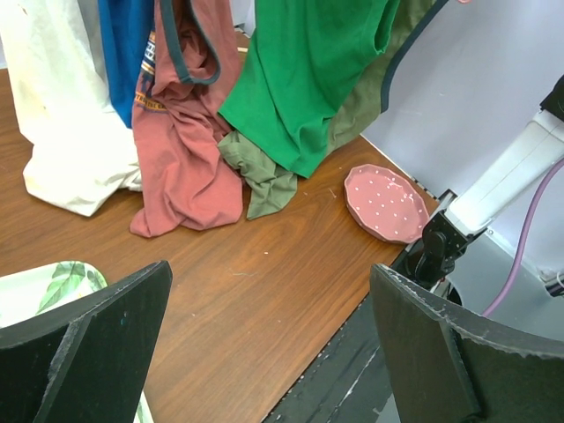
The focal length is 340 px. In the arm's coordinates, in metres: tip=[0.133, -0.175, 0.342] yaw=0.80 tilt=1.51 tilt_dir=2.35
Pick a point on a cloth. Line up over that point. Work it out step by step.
Cloth: at (195, 200)
Spot straight below the gripper: (185, 402)
Offset right in the image ≈ -0.033 m (as if seen from straight overhead; perspective puts the point's pixel right of the landing spot)
Offset up in the image ≈ 0.273 m
Image right, in the arm's axes = (cos(yaw), sin(yaw)) = (cos(0.80), sin(0.80)) = (0.697, 0.717)
Image up, in the arm's axes = (-sin(yaw), cos(yaw)) = (-0.717, 0.697)
Move = offset right · image right + offset up · image up = -0.033 · (0.697, 0.717) + 0.273 · (-0.717, 0.697) = (-0.219, 0.167) m
Target = tip + move = (0.133, -0.175) + (-0.219, 0.167) = (-0.086, -0.008) m
Length of the move = √((-0.219)² + 0.167²) = 0.275 m
Lined up already (within 0.02 m)? 0.275 ≥ 0.02, so no
